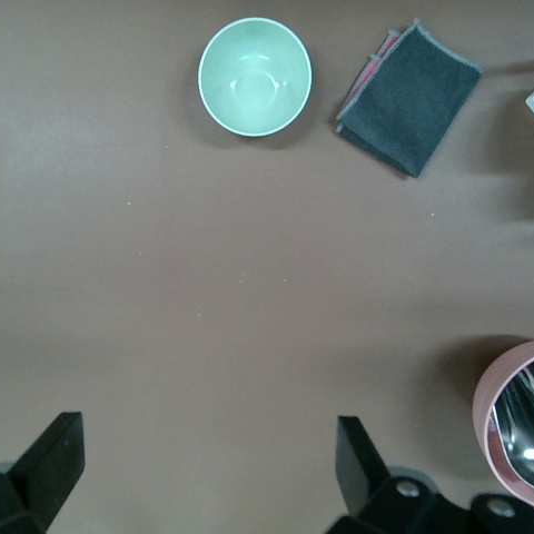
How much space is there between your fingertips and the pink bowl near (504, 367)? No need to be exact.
44 cm.

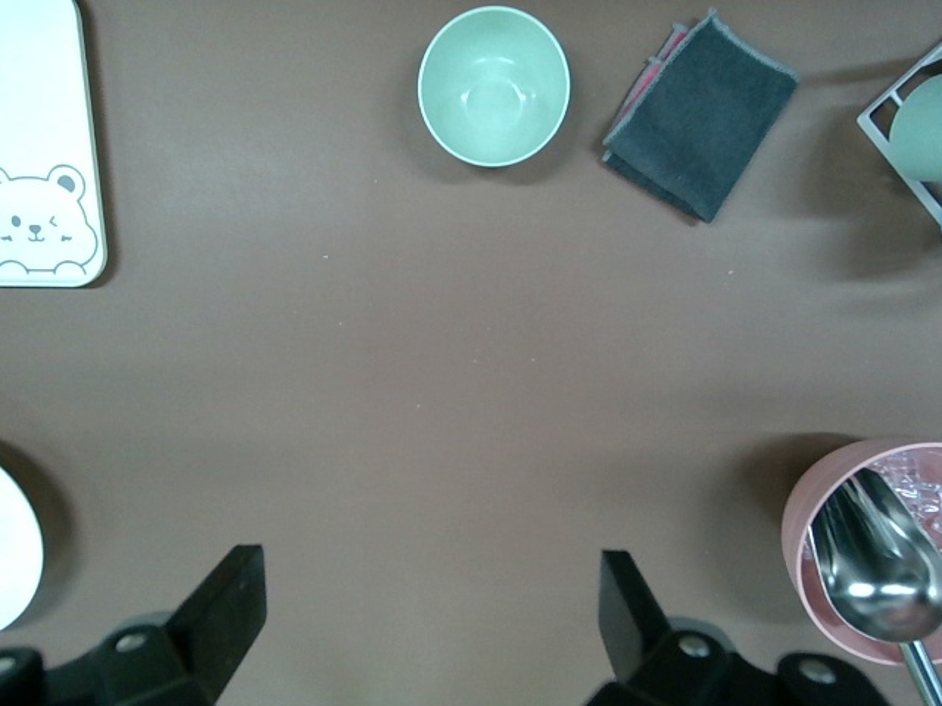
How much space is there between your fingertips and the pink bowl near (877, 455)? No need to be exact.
43 cm.

